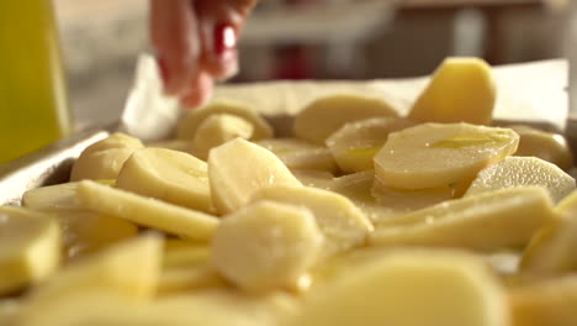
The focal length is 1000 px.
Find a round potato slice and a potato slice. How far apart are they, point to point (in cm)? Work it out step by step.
Round potato slice: pixel (440, 154), depth ≈ 43.9 cm
Potato slice: pixel (472, 220), depth ≈ 36.4 cm
Offset across the image ≈ 2.4 cm
Depth offset = 43.9 - 36.4 = 7.5 cm
Straight-line distance = √(offset across the image² + depth offset²) = √(2.4² + 7.5²) = 7.9 cm
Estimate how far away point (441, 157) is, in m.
0.44
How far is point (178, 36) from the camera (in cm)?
61.9
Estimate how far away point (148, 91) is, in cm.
64.5
